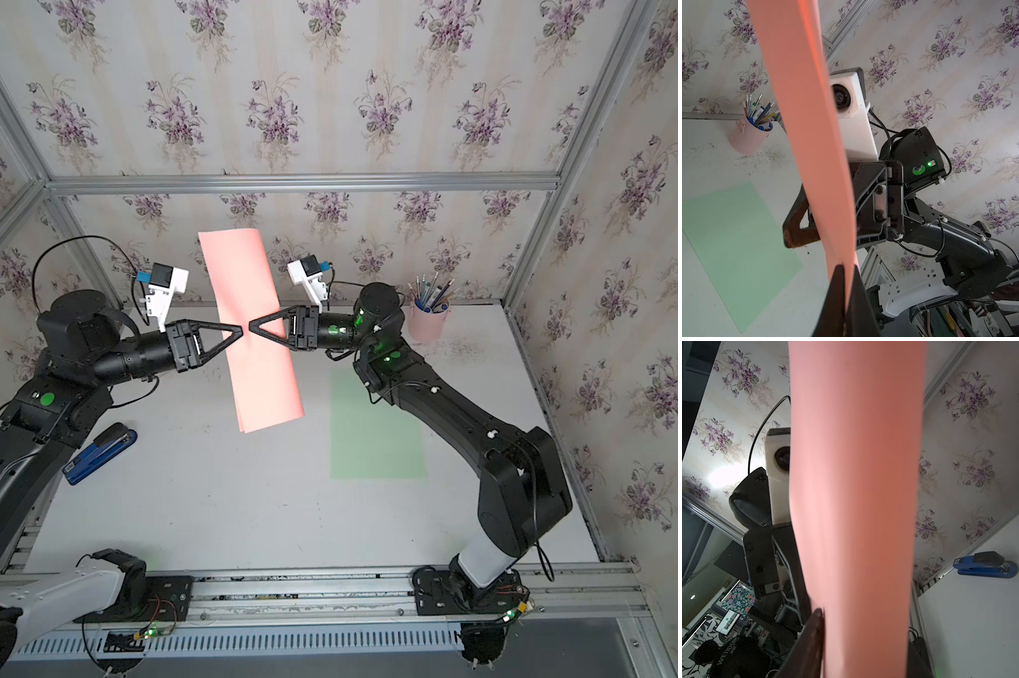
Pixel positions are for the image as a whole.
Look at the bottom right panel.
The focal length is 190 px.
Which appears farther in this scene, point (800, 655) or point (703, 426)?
point (703, 426)

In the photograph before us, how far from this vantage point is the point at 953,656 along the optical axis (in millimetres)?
462

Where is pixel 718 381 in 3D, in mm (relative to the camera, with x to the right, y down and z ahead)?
(-402, -365, 581)

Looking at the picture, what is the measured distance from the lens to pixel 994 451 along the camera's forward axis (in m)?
0.566

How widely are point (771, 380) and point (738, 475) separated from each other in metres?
0.319

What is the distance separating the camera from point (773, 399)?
58.7cm

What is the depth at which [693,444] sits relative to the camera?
0.663 metres

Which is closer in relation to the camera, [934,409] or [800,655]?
[800,655]

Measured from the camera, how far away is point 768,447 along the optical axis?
174 mm

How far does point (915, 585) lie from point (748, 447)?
76.1 cm

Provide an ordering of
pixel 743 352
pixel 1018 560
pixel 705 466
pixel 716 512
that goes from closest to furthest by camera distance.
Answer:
pixel 1018 560 → pixel 743 352 → pixel 705 466 → pixel 716 512

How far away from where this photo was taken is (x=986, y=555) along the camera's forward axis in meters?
0.479

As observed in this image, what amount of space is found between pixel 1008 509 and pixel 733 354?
37.18 inches

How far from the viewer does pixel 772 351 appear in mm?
539

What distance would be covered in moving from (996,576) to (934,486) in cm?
28.3

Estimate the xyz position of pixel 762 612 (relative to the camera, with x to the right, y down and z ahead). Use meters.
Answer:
(-0.193, 0.210, 0.423)

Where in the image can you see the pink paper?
[855, 486]

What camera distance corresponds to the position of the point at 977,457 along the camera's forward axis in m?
0.579
